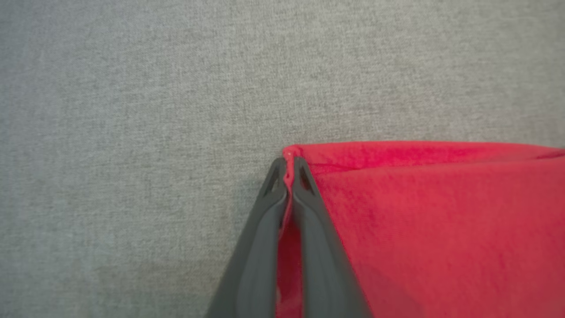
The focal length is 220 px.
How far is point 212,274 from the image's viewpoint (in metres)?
0.092

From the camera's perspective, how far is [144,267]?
94mm

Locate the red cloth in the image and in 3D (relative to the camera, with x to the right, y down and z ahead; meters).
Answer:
(419, 212), at (0.058, 0.025, 0.089)

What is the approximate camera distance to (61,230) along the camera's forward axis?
0.327 ft

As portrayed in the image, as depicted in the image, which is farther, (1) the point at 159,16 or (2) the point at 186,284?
(1) the point at 159,16

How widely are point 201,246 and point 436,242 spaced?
0.327 feet

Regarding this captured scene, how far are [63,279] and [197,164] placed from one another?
0.281 feet

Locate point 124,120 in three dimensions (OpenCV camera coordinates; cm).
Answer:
(-8.0, -1.6, 10.7)

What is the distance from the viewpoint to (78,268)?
3.78 inches

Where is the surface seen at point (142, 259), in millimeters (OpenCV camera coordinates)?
(-63, 49, 95)

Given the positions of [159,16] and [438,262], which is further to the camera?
[159,16]

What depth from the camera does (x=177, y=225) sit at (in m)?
0.096

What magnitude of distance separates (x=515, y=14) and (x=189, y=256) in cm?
20.7

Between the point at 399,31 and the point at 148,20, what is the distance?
0.446 feet

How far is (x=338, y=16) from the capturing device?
0.111 meters

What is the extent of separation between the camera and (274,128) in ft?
0.332

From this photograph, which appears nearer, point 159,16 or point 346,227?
point 346,227

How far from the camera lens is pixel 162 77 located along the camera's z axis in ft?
0.360
